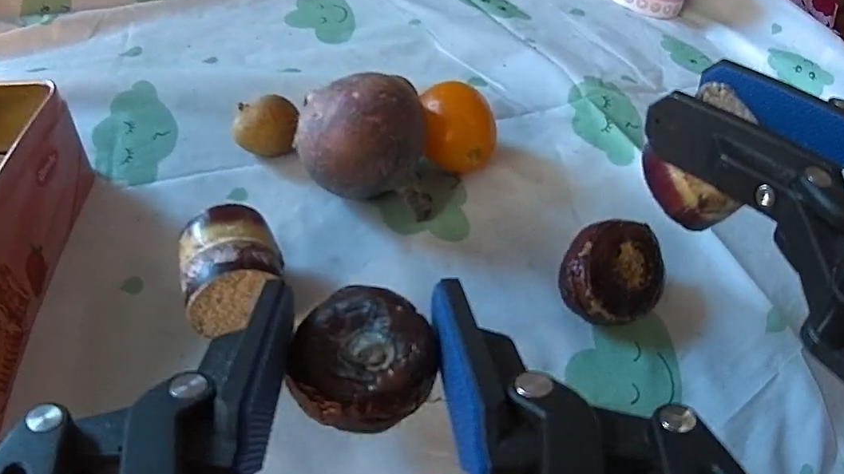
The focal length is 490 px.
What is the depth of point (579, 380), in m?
0.13
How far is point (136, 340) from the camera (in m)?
0.14
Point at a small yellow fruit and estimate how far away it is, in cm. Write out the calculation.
Location: (266, 125)
Edge pixels: (259, 157), (269, 94)
Apparent size = sqrt((269 - 259)^2 + (157 - 94)^2) = 64 px
Real size ≈ 2.6 cm
Distance = focal length * real size / apparent size = 490 * 2.6 / 64 = 19.9 cm
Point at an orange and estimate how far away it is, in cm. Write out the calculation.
Location: (460, 125)
Edge pixels: (455, 81), (464, 174)
Apparent size = sqrt((464 - 455)^2 + (174 - 81)^2) = 93 px
Real size ≈ 3.8 cm
Distance = focal length * real size / apparent size = 490 * 3.8 / 93 = 20.0 cm
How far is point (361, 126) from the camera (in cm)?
16.2
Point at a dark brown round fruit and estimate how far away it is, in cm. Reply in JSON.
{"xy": [364, 357], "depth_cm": 10.1}
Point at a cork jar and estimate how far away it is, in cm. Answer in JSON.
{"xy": [228, 266], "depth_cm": 12.8}
